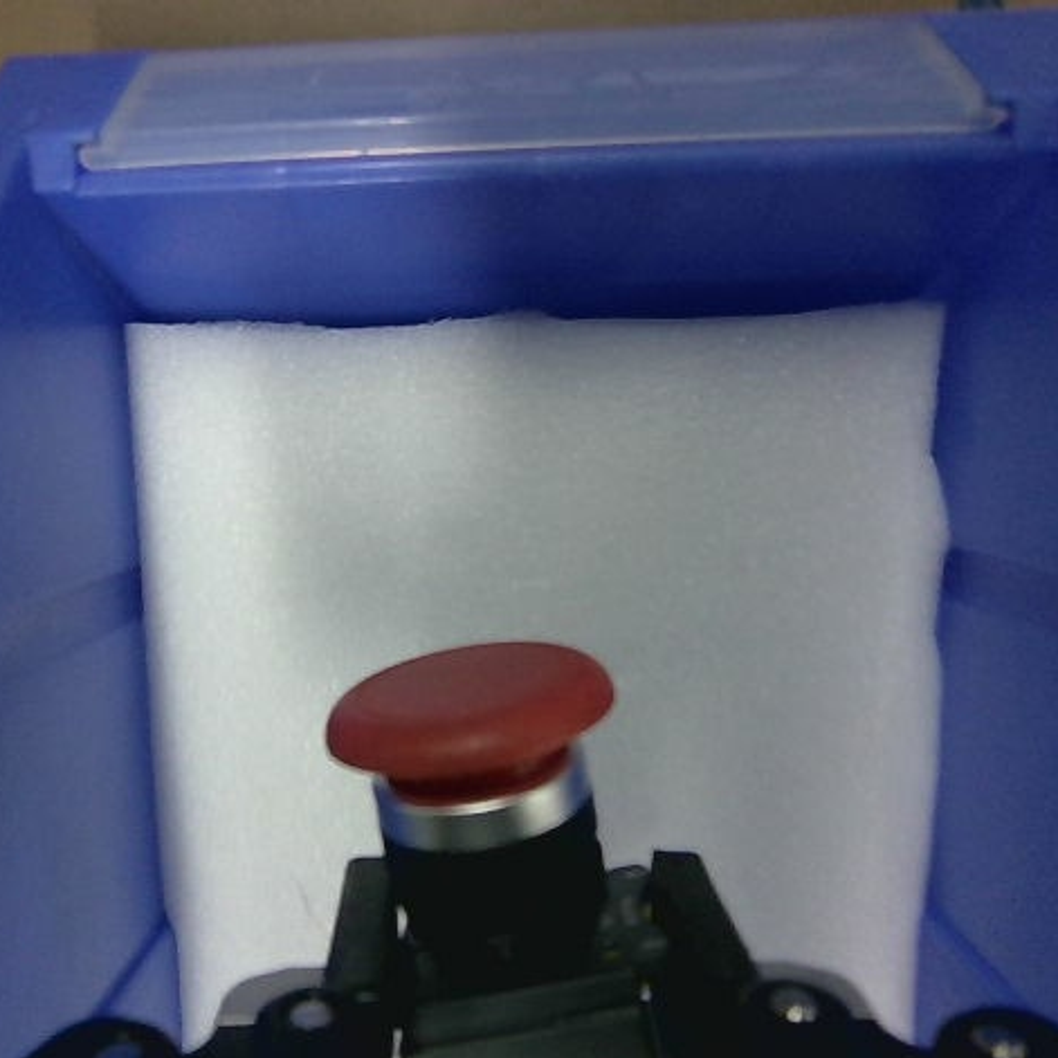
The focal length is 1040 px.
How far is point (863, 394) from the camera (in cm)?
21.8
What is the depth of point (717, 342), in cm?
21.8
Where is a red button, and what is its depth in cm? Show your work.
Pixel: (463, 724)
Opposite edges: (328, 747), (611, 699)
Apparent size = sqrt((611 - 328)^2 + (747 - 699)^2) = 287 px
Physical size ≈ 4.1 cm
Depth = focal length * physical size / apparent size = 1040 * 4.1 / 287 = 14.9 cm
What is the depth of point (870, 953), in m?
0.232
